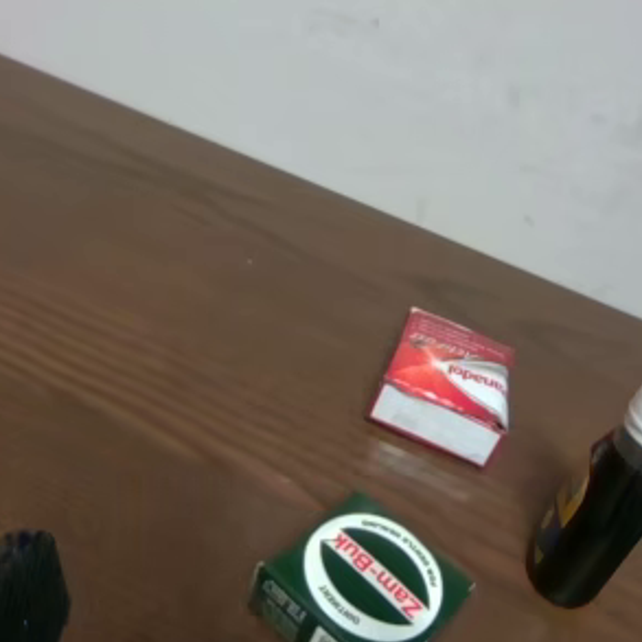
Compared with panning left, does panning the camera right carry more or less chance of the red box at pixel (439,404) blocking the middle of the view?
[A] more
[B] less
[A]
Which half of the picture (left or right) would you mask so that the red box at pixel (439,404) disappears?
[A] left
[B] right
[B]
